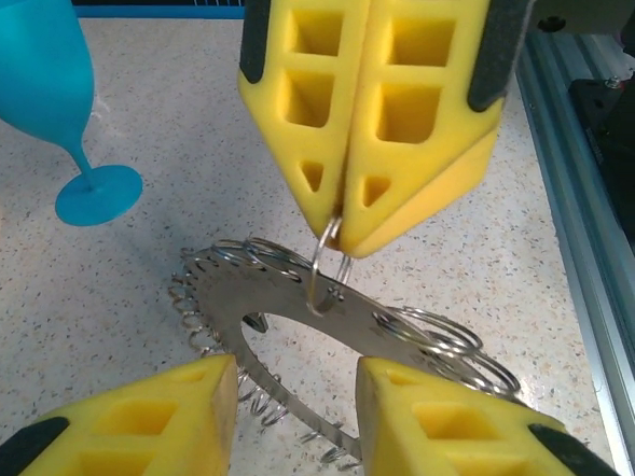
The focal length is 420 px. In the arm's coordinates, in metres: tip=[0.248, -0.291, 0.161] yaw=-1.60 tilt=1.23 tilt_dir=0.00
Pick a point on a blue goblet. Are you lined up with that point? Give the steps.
Blue goblet: pixel (15, 43)
Where the gripper would land, going straight down: below the picture
Offset right in the picture: about -0.157 m
Offset up in the picture: about 0.190 m
Picture right, in the arm's axes = (cos(yaw), sin(yaw)) = (cos(-1.60), sin(-1.60)) = (-0.029, -1.000)
Picture up, in the arm's axes = (-sin(yaw), cos(yaw)) = (1.000, -0.029)
Move = offset right * picture right + offset up * picture up = -0.157 * (-0.029, -1.000) + 0.190 * (1.000, -0.029) = (0.195, 0.151) m
Goal = tip + move = (0.248, -0.291) + (0.195, 0.151) = (0.443, -0.140) m
Distance to move = sqrt(0.195^2 + 0.151^2) = 0.247 m
Lined up (within 0.02 m)? 0.247 >= 0.02, so no
